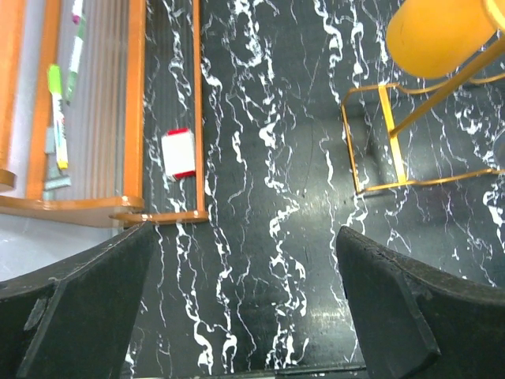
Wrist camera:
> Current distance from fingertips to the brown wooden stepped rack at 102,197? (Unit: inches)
The brown wooden stepped rack at 102,197 is 10.6 in away.
